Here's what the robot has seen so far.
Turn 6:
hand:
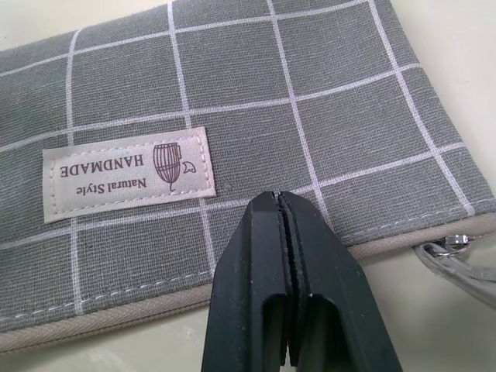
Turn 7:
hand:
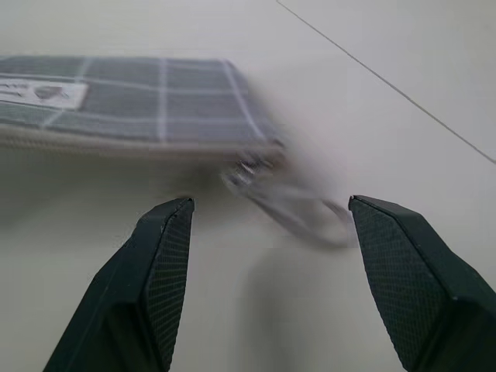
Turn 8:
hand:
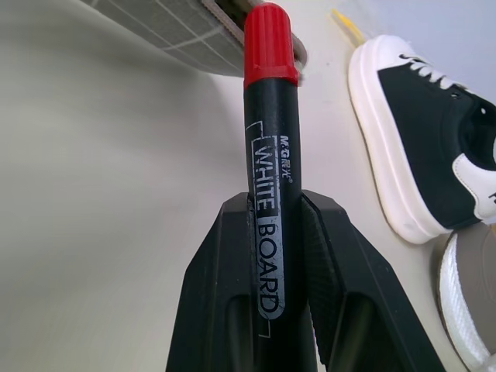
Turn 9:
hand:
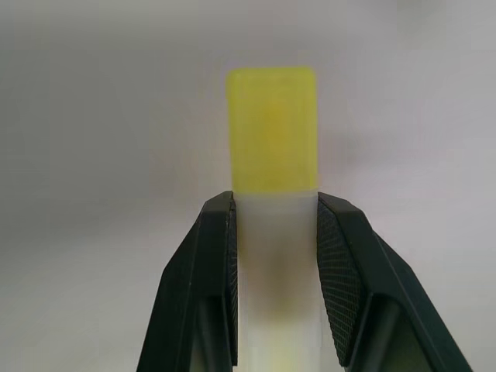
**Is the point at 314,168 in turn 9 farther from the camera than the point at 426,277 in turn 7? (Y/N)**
Y

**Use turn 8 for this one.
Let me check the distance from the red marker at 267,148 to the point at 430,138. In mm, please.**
roughly 264 mm

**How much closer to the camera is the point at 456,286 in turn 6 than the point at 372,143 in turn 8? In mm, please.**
224 mm

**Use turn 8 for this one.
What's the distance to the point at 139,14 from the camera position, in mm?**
roughly 129 mm

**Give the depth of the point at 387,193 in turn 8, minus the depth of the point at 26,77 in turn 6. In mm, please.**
185 mm

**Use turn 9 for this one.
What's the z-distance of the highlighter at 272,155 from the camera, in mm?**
roughly 81 mm

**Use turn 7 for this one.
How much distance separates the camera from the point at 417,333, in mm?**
roughly 64 mm

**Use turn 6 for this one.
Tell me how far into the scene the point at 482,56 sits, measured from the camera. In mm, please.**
roughly 125 mm

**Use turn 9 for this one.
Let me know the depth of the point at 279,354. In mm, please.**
roughly 92 mm

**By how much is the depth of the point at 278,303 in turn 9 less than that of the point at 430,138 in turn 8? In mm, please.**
198 mm

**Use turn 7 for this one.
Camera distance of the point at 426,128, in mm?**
roughly 183 mm

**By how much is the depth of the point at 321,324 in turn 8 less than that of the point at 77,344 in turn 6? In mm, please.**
28 mm

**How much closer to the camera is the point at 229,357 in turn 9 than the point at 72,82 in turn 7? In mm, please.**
80 mm

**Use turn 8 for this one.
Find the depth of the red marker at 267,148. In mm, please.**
roughly 87 mm

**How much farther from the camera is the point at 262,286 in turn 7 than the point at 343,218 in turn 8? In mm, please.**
36 mm

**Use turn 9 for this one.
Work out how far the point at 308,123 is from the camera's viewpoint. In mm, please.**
roughly 81 mm

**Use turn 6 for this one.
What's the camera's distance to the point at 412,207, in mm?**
roughly 94 mm

